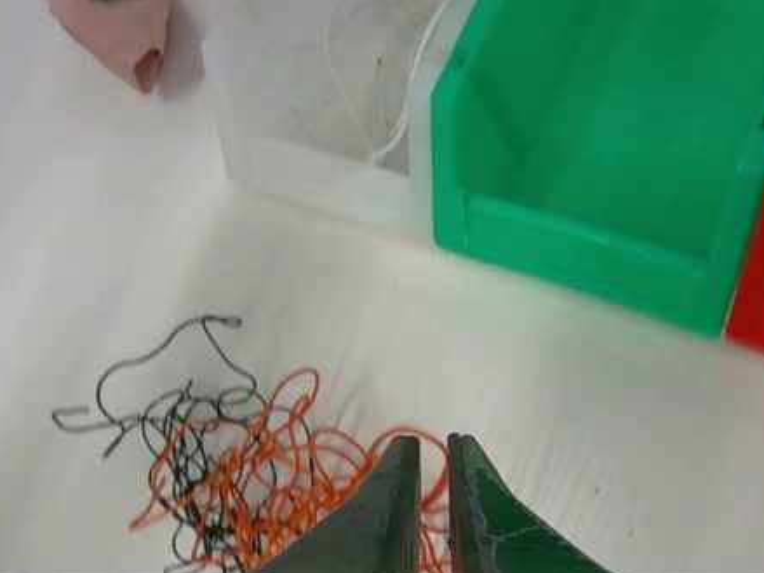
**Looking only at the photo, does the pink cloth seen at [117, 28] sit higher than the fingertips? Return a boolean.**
true

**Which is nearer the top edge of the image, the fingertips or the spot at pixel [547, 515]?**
the fingertips

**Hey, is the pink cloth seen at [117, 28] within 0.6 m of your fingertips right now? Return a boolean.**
true

